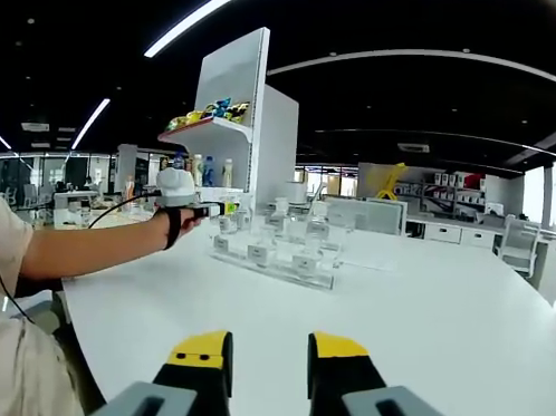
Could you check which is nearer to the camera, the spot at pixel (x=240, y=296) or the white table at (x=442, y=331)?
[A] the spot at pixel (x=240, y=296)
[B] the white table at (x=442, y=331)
B
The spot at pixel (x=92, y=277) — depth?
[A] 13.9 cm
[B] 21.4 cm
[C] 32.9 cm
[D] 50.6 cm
C
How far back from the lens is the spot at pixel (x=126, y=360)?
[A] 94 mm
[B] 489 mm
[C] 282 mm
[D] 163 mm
D
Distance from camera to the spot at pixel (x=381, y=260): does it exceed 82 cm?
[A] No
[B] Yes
A
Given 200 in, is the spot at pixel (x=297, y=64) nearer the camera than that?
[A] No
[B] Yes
B
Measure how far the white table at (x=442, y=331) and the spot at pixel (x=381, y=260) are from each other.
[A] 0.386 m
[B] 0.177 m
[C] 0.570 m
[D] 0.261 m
A
